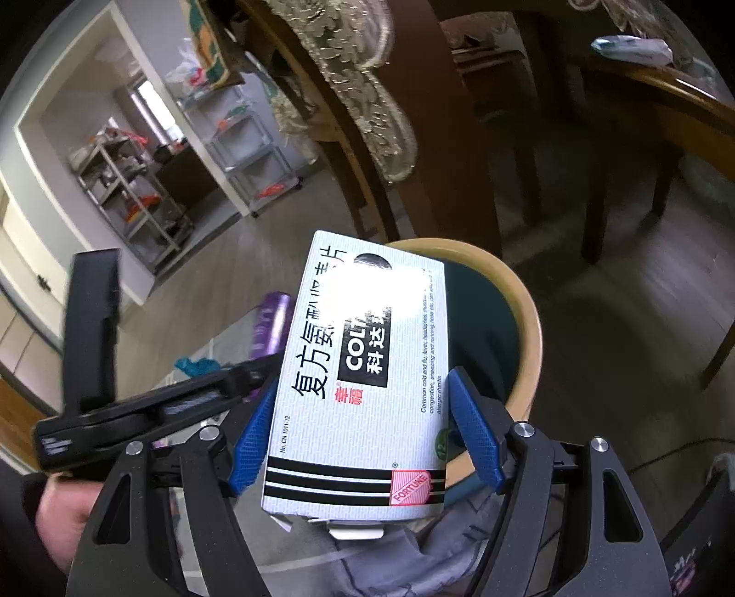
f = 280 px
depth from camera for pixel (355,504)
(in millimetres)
About 83 millimetres.
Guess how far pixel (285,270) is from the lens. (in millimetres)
I'd estimate 938 millimetres.
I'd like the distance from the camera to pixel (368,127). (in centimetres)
It's roughly 27.6 centimetres from the lens.
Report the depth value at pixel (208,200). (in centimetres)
Roughly 285.9 centimetres.
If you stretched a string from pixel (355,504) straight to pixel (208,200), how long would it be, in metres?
roughly 3.620 metres
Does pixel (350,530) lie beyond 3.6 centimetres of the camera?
yep
